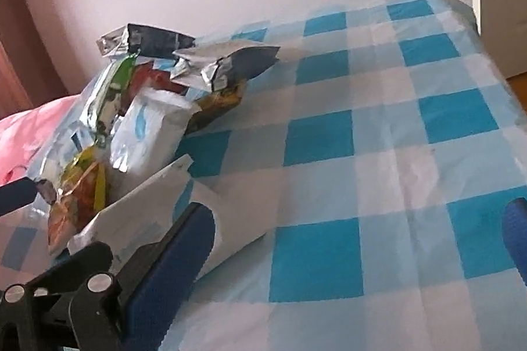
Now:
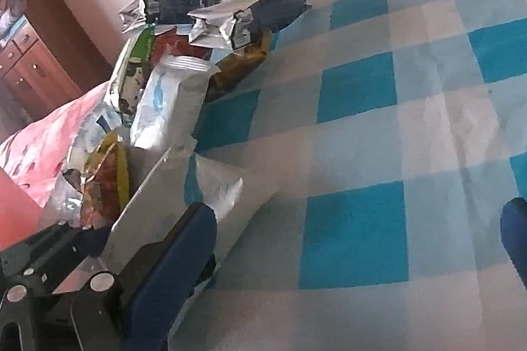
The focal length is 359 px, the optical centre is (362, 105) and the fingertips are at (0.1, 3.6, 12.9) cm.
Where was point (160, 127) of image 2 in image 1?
[141, 153]
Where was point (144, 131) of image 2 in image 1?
[125, 155]
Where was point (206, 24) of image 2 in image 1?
[189, 64]
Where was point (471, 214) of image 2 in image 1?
[415, 246]
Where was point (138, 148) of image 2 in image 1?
[116, 170]
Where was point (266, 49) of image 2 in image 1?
[241, 95]
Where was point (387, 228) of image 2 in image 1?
[346, 254]
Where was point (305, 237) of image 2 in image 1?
[275, 260]
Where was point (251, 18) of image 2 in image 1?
[230, 65]
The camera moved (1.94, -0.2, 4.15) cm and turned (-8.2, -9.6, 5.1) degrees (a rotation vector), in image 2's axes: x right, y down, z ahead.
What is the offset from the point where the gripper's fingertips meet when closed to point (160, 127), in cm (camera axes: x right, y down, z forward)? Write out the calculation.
Same point in image 1: (141, 153)
Lens distortion: too large to triangulate
Depth by eye ≈ 23.5 cm
Right of the camera ≈ -14.9 cm
Down from the camera ≈ 1.6 cm
Offset = (right, down, depth) − fingertips = (-14.9, 1.6, 23.5) − (0.1, 3.6, 12.9) = (-15.0, -2.0, 10.6) cm
Would the fingertips close on that exact spot? no
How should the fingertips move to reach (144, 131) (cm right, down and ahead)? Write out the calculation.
Same point in image 1: (125, 155)
Lens distortion: too large to triangulate
Depth by eye ≈ 24.4 cm
Right of the camera ≈ -17.0 cm
Down from the camera ≈ 2.1 cm
Offset = (right, down, depth) − fingertips = (-17.0, 2.1, 24.4) − (0.1, 3.6, 12.9) = (-17.1, -1.5, 11.5) cm
Would the fingertips close on that exact spot? no
